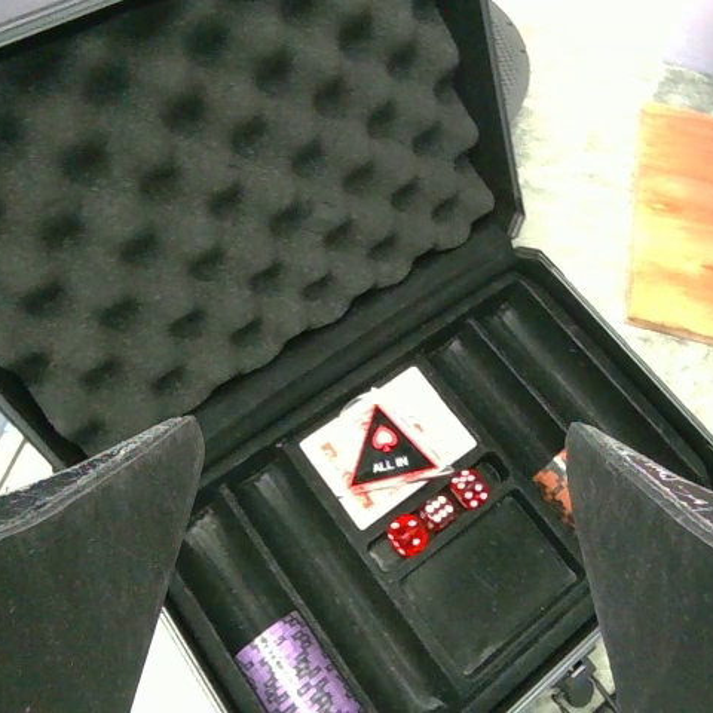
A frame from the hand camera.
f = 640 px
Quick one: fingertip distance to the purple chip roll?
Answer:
about 23.4 cm
